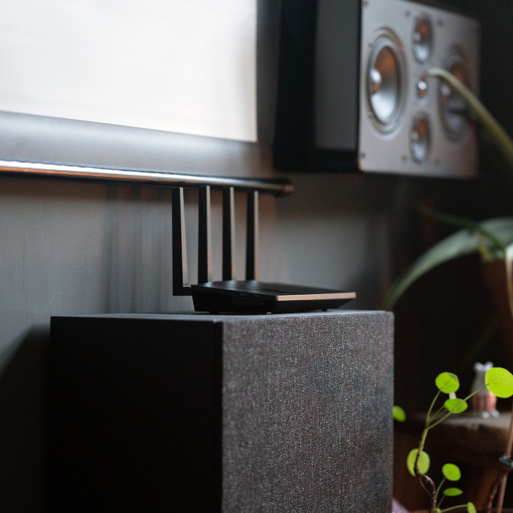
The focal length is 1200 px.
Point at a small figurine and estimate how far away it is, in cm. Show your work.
Location: (484, 394)
Edge pixels: (478, 362), (486, 417)
Span in the image = √((486 - 478)² + (417 - 362)²) = 56 px
Physical span ≈ 8.7 cm
Depth = focal length · physical span / span in the image = 1200 · 8.7 / 56 = 186.4 cm
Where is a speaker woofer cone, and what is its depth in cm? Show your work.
Location: (385, 81)
Edge pixels: (384, 30), (385, 132)
Span in the image = √((385 - 384)² + (132 - 30)²) = 102 px
Physical span ≈ 16.1 cm
Depth = focal length · physical span / span in the image = 1200 · 16.1 / 102 = 189.4 cm
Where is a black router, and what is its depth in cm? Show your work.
Location: (230, 287)
Edge pixels: (172, 224), (335, 307)
Span in the image = √((335 - 172)² + (307 - 224)²) = 183 px
Physical span ≈ 24.4 cm
Depth = focal length · physical span / span in the image = 1200 · 24.4 / 183 = 160.0 cm
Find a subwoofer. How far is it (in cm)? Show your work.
Location: (222, 412)
Edge pixels: (49, 415), (388, 409)
Span in the image = √((388 - 49)² + (415 - 409)²) = 339 px
Physical span ≈ 41.6 cm
Depth = focal length · physical span / span in the image = 1200 · 41.6 / 339 = 147.3 cm
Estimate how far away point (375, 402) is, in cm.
157.5
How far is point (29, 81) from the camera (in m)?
1.51
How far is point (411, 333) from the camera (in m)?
2.12
